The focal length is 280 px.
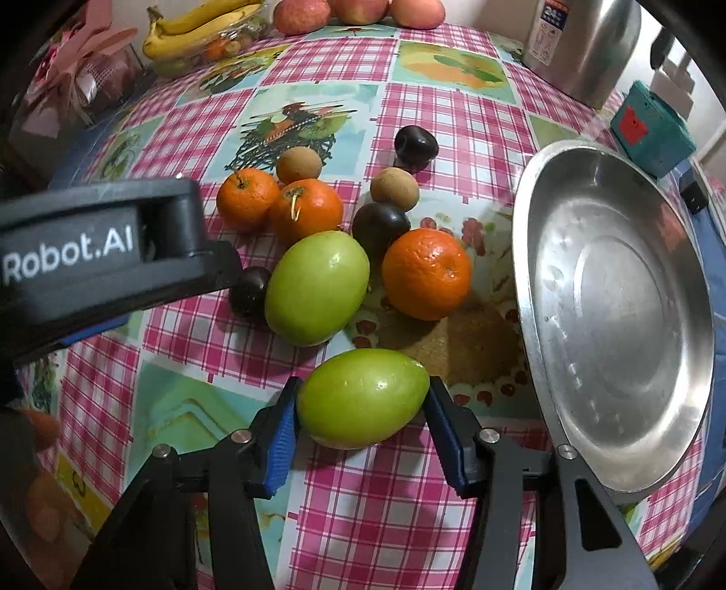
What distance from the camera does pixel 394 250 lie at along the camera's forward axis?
0.366 feet

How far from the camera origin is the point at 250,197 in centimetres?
12.7

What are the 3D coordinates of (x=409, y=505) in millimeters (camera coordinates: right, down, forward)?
(23, 92, 109)

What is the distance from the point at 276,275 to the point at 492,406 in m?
0.12

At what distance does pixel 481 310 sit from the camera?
0.13 metres

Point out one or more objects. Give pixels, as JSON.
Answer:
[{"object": "steel flask", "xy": [586, 46]}, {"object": "steel plate", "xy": [622, 318]}]

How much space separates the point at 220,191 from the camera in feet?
0.42

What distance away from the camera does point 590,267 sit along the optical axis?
0.13 meters

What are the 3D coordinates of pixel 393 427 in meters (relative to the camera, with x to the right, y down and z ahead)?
(0.012, 0.043, 0.097)

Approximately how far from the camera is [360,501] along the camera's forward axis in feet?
0.36

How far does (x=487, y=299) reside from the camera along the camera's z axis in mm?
133

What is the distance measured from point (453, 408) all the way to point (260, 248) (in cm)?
12.7

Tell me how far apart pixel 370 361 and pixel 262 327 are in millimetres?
65

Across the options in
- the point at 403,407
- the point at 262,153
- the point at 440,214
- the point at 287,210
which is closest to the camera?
the point at 403,407

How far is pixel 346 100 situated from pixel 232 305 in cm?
18.0

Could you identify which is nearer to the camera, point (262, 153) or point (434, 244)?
point (434, 244)

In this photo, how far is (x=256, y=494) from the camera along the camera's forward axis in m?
0.06

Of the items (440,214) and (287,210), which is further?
(440,214)
